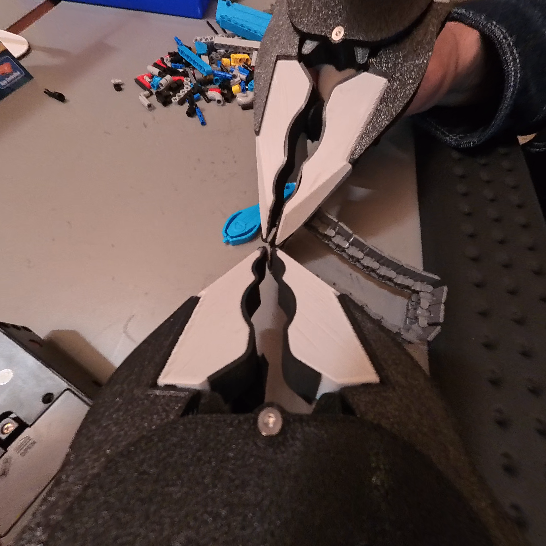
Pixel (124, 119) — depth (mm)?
240 millimetres
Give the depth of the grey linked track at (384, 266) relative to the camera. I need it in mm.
160 millimetres
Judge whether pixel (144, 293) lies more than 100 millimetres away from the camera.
Yes
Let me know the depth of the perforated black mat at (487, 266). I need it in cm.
17 centimetres
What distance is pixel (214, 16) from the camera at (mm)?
334 millimetres
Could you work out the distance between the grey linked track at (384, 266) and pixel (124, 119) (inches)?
11 inches
